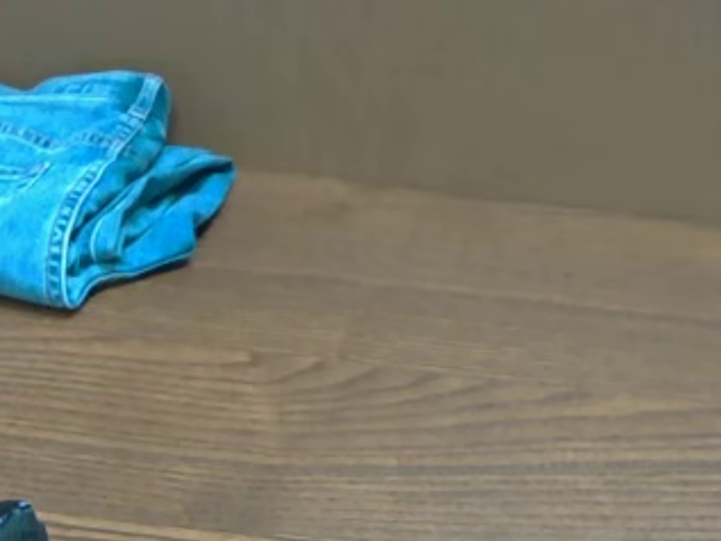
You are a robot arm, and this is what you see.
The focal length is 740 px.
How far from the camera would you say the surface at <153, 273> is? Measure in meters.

0.468

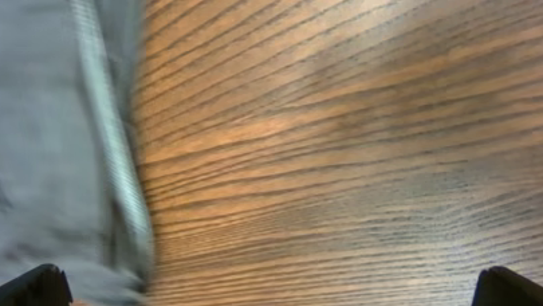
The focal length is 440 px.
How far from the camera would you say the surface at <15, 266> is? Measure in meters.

0.325

